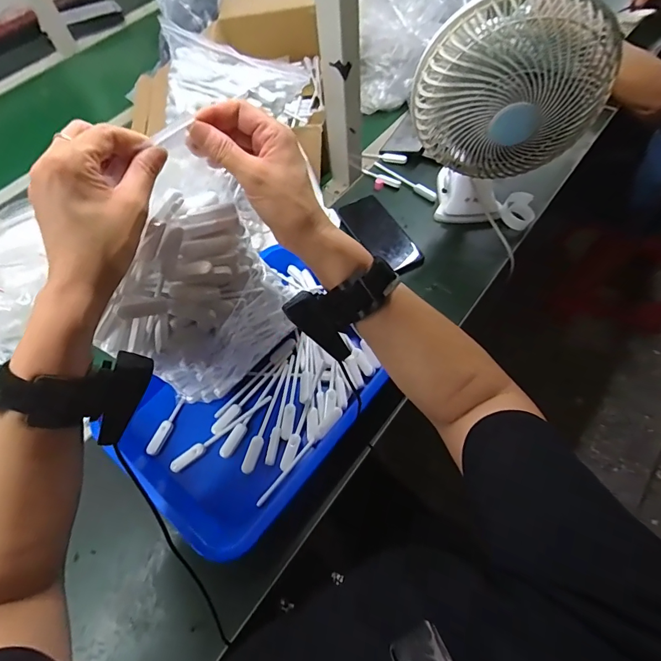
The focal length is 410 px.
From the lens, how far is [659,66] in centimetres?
73.7

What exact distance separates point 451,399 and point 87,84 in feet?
4.096

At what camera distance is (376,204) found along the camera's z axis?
0.682 m

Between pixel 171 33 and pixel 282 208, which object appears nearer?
pixel 282 208

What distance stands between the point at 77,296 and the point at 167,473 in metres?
0.300

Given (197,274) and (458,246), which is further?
(458,246)

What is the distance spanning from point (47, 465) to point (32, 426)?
0.100ft

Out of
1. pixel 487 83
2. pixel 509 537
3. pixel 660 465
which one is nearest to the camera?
pixel 509 537

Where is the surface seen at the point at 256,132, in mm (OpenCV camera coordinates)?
(-59, -158, 324)

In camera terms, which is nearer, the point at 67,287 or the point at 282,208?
the point at 67,287

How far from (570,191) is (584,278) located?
23.9cm

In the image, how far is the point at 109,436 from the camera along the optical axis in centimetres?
32.1

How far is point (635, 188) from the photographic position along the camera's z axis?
98.0 cm

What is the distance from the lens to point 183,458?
0.494m

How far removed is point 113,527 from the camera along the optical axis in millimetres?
471

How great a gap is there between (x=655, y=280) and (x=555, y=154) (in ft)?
3.020

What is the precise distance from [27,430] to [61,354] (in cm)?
5.4

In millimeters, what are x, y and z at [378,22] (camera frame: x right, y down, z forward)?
(94, -608, 804)

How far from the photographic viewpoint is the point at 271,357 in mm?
552

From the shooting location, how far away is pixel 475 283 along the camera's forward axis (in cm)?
59.4

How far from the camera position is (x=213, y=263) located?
374mm

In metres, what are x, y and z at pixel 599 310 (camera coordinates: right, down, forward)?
(0.838, -0.061, 1.271)

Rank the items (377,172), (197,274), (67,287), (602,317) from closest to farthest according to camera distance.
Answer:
(67,287), (197,274), (377,172), (602,317)
